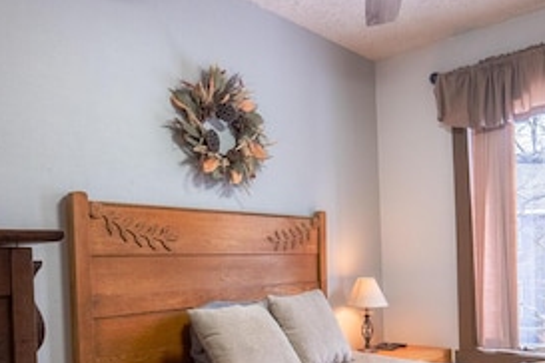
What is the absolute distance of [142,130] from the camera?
268 centimetres

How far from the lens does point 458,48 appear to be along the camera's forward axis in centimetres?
369

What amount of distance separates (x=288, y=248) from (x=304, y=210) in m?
0.33

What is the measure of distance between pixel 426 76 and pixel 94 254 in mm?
2585

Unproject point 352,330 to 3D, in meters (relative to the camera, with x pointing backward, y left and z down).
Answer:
(-3.56, -0.55, 1.02)

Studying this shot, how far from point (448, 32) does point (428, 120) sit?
576mm

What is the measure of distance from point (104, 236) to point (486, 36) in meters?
2.67

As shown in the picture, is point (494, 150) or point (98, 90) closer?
point (98, 90)

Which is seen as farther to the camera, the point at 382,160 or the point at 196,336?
the point at 382,160

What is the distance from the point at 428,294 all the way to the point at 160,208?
2027 millimetres

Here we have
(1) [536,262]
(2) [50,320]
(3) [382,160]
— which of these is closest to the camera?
(2) [50,320]

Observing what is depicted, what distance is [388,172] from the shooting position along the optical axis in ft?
13.0

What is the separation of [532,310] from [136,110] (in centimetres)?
257

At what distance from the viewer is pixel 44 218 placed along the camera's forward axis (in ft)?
7.51

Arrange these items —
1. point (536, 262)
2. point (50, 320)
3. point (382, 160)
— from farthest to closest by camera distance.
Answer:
point (382, 160) > point (536, 262) > point (50, 320)

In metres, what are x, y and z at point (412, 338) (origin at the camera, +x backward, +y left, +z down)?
(-3.70, -1.01, 1.13)

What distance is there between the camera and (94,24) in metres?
2.59

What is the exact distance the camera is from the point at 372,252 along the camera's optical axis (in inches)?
152

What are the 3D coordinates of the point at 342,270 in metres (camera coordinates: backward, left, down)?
(-3.61, -0.49, 0.62)

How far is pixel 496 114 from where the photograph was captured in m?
3.36

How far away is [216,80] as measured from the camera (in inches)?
116

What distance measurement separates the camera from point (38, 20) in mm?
2421

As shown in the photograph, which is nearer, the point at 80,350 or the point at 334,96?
the point at 80,350
